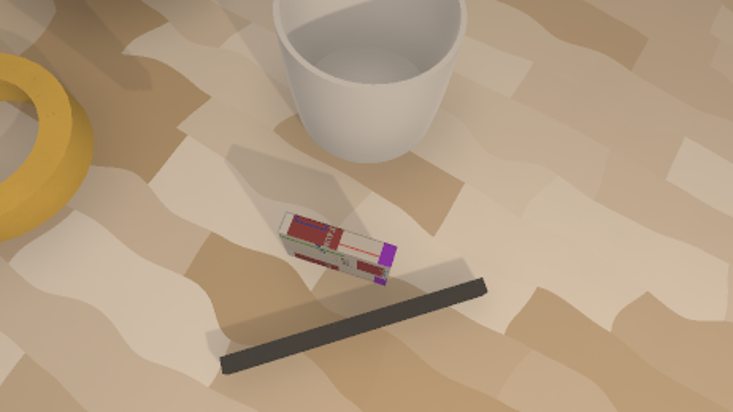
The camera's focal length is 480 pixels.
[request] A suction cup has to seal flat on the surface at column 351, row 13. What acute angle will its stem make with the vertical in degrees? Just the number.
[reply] 87
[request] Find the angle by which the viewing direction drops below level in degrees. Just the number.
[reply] 69
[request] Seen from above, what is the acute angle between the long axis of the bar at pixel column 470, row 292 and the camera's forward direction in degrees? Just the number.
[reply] 69
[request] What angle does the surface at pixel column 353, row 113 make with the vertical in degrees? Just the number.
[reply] 1
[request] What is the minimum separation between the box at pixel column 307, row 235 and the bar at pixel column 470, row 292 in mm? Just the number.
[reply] 13
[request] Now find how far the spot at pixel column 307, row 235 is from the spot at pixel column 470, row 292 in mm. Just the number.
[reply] 94
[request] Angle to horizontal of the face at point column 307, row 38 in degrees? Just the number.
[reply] 87
